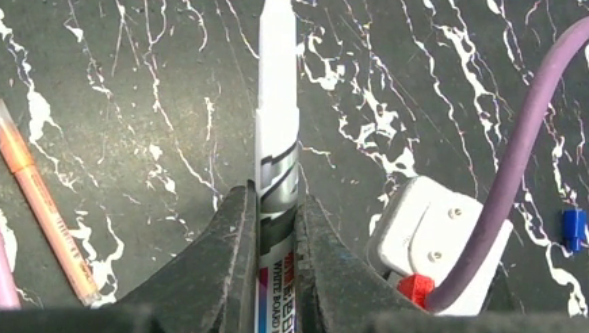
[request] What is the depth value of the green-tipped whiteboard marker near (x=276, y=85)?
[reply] 127 mm
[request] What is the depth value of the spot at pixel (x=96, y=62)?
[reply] 337 mm
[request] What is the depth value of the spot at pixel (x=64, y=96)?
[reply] 327 mm
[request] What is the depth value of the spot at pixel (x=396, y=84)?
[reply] 433 mm
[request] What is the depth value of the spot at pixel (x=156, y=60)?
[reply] 354 mm
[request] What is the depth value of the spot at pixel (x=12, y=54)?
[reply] 317 mm
